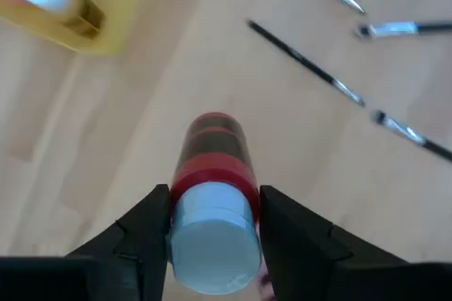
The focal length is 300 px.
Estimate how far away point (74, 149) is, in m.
0.330
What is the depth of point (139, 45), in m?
0.311
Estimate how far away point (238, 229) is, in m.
0.081
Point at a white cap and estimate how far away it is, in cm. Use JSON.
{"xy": [216, 250], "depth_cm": 8.3}
